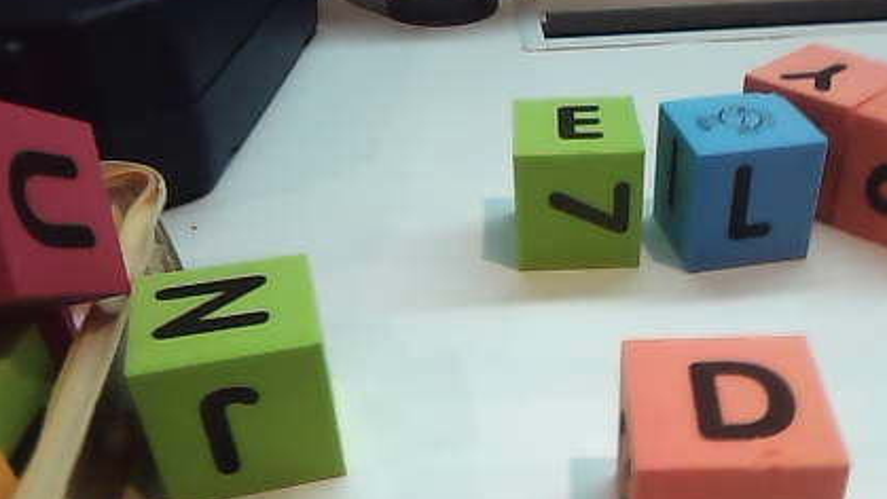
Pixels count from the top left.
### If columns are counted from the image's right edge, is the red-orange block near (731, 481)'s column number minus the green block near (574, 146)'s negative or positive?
negative

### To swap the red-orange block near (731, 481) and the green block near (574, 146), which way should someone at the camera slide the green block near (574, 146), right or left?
right

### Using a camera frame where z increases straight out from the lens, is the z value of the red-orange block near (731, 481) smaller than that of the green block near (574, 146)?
yes

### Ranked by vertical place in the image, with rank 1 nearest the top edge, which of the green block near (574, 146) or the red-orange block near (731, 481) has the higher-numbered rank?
the red-orange block

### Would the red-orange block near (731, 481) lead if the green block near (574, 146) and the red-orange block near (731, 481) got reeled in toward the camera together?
yes

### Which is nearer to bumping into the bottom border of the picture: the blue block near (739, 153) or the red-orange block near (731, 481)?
the red-orange block

